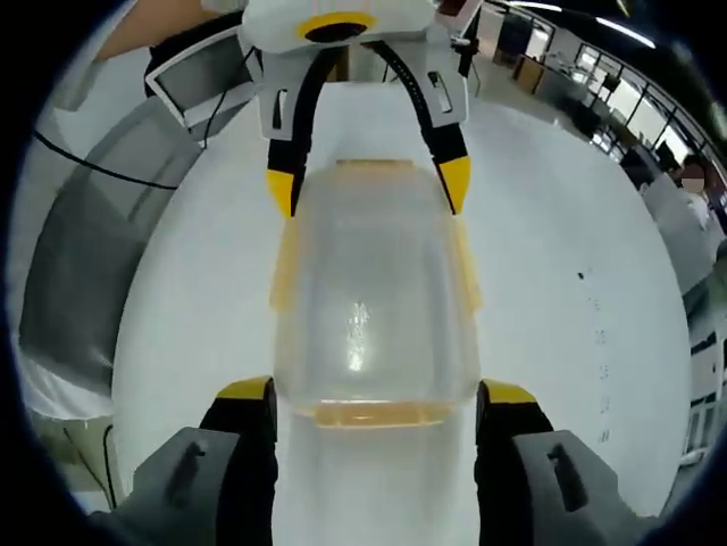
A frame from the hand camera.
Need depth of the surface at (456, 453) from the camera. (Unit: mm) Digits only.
148
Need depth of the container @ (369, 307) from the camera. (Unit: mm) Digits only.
177
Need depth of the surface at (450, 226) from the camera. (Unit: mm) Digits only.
208
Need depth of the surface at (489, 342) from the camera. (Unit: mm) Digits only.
190
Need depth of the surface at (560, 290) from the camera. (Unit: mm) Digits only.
215
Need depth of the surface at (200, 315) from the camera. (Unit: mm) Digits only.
191
